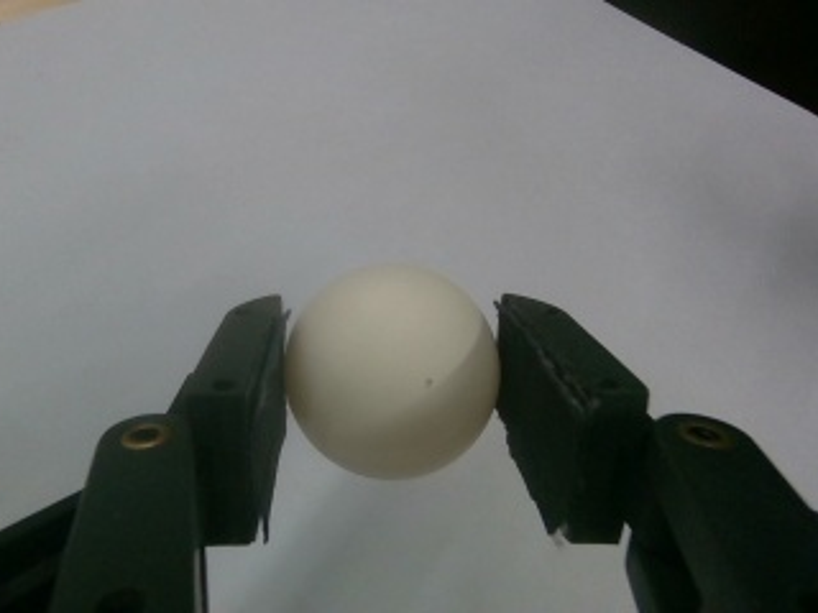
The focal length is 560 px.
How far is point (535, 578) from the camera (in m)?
0.181
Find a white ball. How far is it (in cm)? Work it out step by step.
Pixel: (392, 358)
Opposite edges: (287, 371), (497, 371)
Size in the image = 497 − 287 = 210 px
Actual size ≈ 3.4 cm
Distance from the camera = focal length × actual size / size in the image = 560 × 3.4 / 210 = 9.1 cm
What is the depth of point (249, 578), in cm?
16.5
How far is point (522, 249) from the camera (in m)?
0.267
